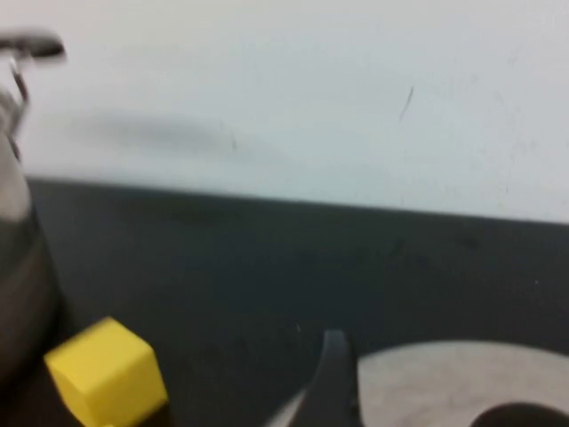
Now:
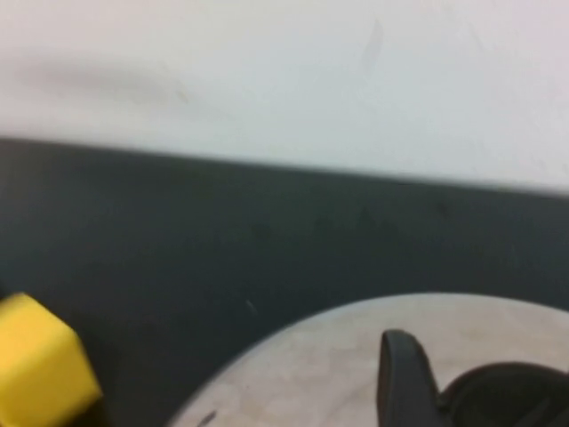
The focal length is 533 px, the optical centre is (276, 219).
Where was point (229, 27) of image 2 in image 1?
[259, 59]
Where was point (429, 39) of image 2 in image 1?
[444, 65]
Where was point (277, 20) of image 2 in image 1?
[303, 52]
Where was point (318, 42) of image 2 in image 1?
[341, 70]
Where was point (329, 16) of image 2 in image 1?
[350, 47]
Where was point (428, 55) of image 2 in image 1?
[443, 80]
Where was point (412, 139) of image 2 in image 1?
[431, 156]
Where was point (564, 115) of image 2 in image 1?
out of view
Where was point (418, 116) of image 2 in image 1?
[435, 135]
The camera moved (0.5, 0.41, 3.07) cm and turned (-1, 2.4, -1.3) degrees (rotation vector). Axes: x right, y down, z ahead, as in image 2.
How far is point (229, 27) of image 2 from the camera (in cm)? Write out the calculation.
Match in image 1: (259, 59)
Lens distortion: small
Without the rotation = (259, 59) rotated by (1, -2.4, 1.3) degrees = (240, 48)
Disparity in y = 48 − 27 = 21 px
Pixels from centre = 48 − 219 = -171 px
Depth = (focal length × move down − pixels from centre × move ahead) ÷ disparity = (533 × 0.41 − (-171) × 3.07) ÷ 21 = (218.53 − (-524.97)) ÷ 21 = 743.5 ÷ 21 = 35.4 cm
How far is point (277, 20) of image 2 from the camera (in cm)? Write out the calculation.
Match in image 1: (303, 52)
Lens distortion: small
Without the rotation = (303, 52) rotated by (1, -2.4, 1.3) degrees = (285, 42)
Disparity in y = 42 − 20 = 22 px
Pixels from centre = 42 − 219 = -177 px
Depth = (focal length × move down − pixels from centre × move ahead) ÷ disparity = (533 × 0.41 − (-177) × 3.07) ÷ 22 = (218.53 − (-543.39)) ÷ 22 = 761.92 ÷ 22 = 34.6 cm
